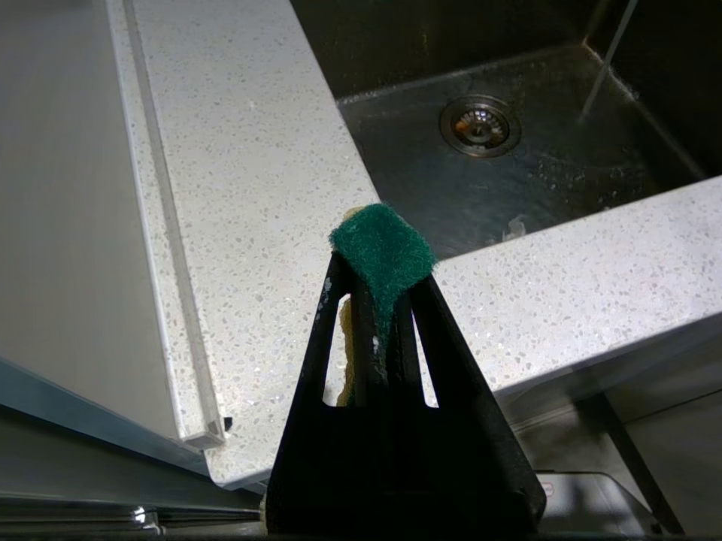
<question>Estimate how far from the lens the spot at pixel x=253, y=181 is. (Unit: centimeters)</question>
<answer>37.4 cm</answer>
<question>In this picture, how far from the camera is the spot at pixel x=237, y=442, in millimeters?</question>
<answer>290 mm</answer>
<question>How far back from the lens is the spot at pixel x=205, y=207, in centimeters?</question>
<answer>35.7 cm</answer>
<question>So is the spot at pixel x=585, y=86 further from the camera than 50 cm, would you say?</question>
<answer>yes</answer>
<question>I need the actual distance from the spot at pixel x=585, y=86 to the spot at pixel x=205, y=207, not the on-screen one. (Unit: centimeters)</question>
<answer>66.8 cm</answer>
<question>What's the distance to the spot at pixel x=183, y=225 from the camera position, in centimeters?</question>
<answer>34.8 cm</answer>
